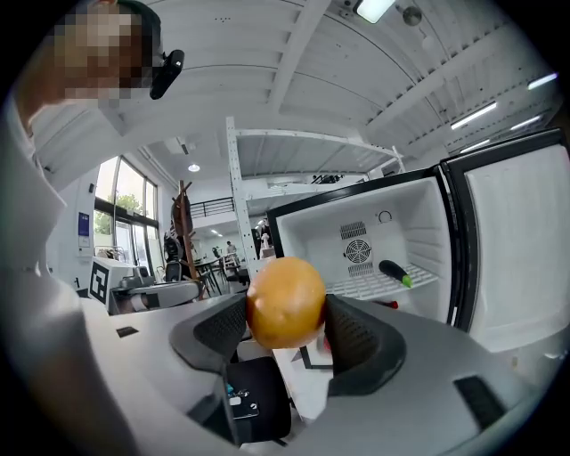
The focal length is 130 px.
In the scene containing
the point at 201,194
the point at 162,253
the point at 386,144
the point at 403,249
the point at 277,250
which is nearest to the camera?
the point at 277,250

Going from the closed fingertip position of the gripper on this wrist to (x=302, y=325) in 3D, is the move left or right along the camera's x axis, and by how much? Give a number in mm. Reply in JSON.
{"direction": "right", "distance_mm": 19}

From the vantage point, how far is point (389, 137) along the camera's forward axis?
2.270 m

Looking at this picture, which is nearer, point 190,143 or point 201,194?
point 190,143

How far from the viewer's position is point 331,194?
26.4cm

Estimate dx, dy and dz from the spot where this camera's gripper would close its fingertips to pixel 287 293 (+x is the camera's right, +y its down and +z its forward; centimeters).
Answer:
(0.8, -0.9, -2.2)

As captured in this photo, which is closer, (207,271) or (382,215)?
(382,215)

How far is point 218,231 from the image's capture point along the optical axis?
224.35 inches

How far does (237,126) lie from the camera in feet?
4.147

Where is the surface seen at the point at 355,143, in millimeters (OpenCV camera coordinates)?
(630, -752, 1009)

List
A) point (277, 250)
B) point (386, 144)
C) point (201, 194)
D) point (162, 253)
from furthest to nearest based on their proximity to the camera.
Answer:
point (201, 194) > point (162, 253) > point (386, 144) > point (277, 250)

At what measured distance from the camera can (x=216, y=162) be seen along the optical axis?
189.91 inches

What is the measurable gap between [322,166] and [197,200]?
6.081m

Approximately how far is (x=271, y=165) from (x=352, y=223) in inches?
39.03

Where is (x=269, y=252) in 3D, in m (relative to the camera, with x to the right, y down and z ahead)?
(-0.305, 0.475, 2.549)

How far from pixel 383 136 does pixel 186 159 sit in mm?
6130

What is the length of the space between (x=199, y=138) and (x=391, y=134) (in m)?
5.201

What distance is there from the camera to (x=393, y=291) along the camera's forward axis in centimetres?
26.7

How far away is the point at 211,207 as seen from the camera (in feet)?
18.682

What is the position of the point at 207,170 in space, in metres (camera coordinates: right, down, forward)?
(-3.384, -2.512, 5.167)

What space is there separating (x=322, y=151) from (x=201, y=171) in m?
5.891

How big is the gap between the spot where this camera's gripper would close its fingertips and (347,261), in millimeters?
409

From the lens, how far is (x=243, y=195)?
0.644 metres

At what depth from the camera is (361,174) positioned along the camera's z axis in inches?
71.83

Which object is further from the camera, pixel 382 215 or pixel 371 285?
pixel 382 215

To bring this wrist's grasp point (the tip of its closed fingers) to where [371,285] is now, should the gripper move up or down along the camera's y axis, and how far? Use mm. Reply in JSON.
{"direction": "down", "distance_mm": 118}

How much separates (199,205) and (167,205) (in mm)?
1389
